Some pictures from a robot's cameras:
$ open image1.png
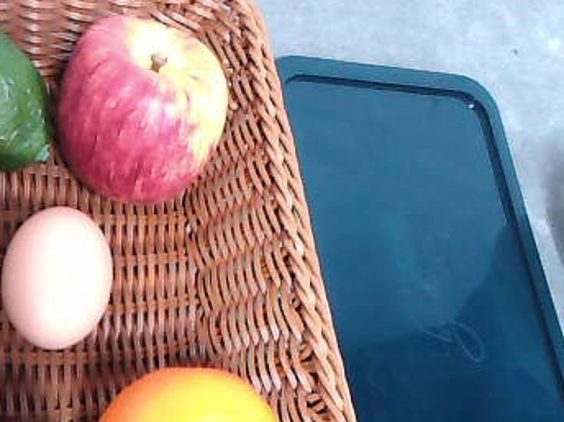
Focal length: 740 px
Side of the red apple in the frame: left.
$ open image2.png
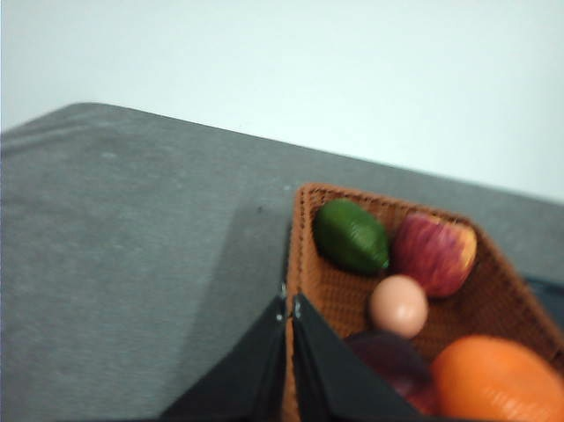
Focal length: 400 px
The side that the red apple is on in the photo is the right.
